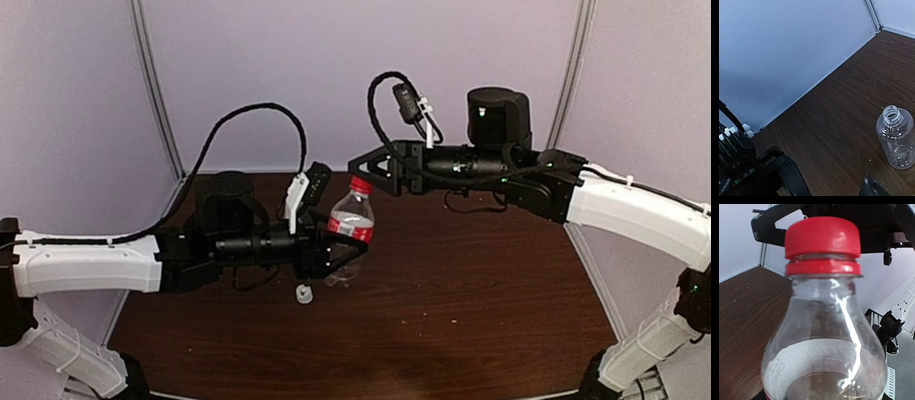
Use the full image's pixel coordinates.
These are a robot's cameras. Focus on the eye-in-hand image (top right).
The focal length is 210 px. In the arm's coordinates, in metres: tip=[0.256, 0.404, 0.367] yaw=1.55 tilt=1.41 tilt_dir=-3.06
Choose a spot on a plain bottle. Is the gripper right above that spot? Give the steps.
Plain bottle: pixel (897, 138)
Where the gripper would land: (801, 194)
Error right in the picture ≈ 0.068 m
Error up in the picture ≈ 0.149 m
Picture right, in the arm's axes = (cos(yaw), sin(yaw)) = (cos(1.55), sin(1.55)) = (0.021, 1.000)
Picture up, in the arm's axes = (-sin(yaw), cos(yaw)) = (-1.000, 0.021)
Move = error right × picture right + error up × picture up = 0.068 × (0.021, 1.000) + 0.149 × (-1.000, 0.021) = (-0.148, 0.071) m
Target = tip + move = (0.256, 0.404) + (-0.148, 0.071) = (0.108, 0.475) m
Distance to move = √((-0.148)² + 0.071²) = 0.164 m
Lined up (within 0.02 m)? 0.164 ≥ 0.02, so no
